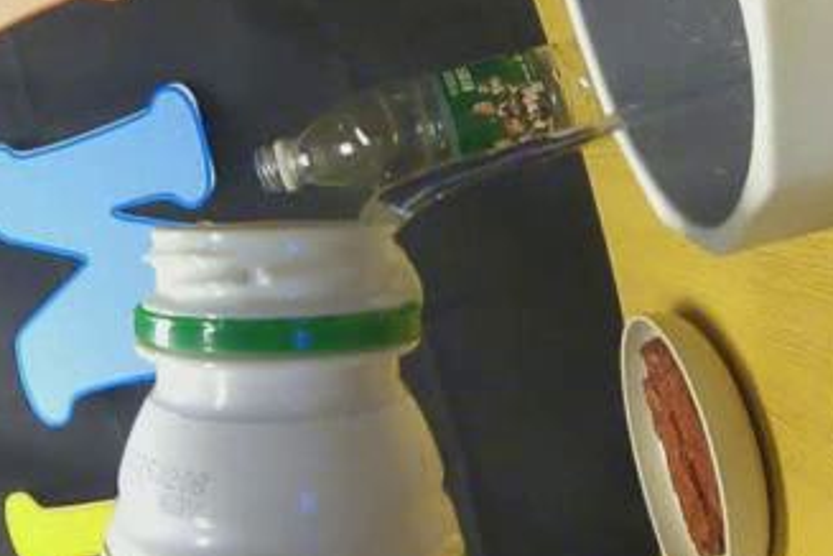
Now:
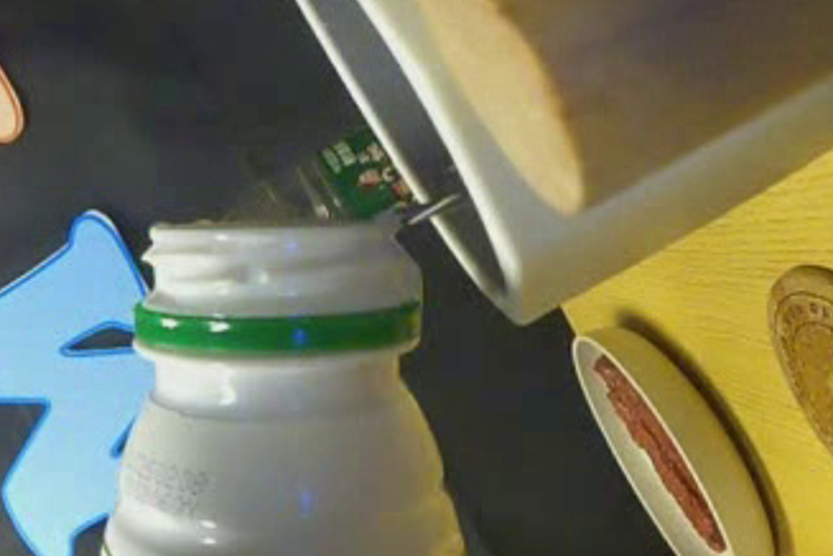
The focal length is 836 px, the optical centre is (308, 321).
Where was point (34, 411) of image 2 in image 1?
[69, 265]
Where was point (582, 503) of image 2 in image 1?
[575, 477]
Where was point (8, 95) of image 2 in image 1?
out of view
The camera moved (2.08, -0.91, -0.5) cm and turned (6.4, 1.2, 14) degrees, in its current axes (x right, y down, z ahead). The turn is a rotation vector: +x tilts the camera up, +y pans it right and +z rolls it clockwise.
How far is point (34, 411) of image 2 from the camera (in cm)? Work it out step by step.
Same point in image 1: (69, 265)
Lens distortion: too large to triangulate
Depth: about 76.1 cm
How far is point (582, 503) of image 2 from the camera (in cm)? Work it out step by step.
Same point in image 1: (575, 477)
Lens distortion: too large to triangulate
Depth: about 67.5 cm
